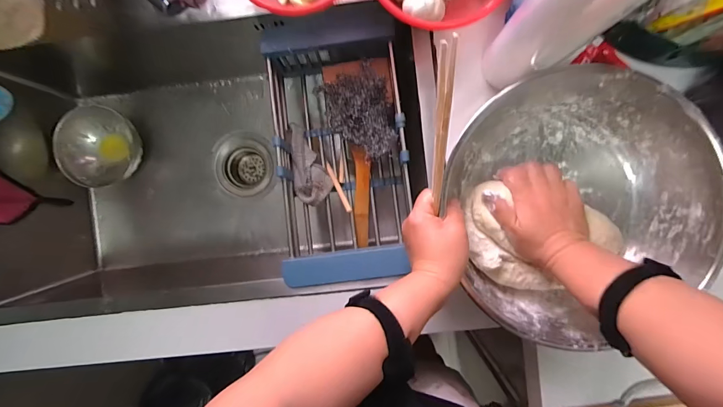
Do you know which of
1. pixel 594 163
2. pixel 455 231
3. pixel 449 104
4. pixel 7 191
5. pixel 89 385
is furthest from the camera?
pixel 89 385

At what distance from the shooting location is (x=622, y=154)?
449mm

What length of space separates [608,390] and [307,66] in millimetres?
633

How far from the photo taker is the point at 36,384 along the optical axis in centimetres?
59.6

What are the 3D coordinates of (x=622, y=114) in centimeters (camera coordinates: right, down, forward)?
(31.5, -10.8, 42.5)

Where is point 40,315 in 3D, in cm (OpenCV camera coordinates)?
(-50.6, 17.6, 55.4)

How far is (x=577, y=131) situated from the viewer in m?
0.46

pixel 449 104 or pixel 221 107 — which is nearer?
pixel 449 104

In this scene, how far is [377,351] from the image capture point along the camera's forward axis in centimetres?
28.6

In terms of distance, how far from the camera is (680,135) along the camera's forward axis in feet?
1.30

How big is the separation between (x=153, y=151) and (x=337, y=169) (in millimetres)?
356

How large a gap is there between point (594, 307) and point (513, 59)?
27.4 cm

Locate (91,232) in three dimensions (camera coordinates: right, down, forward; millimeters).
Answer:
(-519, 56, 676)

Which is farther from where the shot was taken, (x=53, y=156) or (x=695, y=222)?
(x=53, y=156)

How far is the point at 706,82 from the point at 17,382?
3.607 ft

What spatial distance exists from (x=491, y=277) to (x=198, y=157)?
542 mm

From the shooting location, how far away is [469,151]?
44.5 cm

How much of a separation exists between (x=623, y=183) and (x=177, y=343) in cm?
118.3

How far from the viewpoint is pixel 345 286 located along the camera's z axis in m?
0.47

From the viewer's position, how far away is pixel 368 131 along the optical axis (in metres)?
0.51

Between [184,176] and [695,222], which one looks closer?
[695,222]

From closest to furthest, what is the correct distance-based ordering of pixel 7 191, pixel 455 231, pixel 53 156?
pixel 455 231
pixel 7 191
pixel 53 156

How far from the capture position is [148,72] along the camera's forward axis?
0.66m
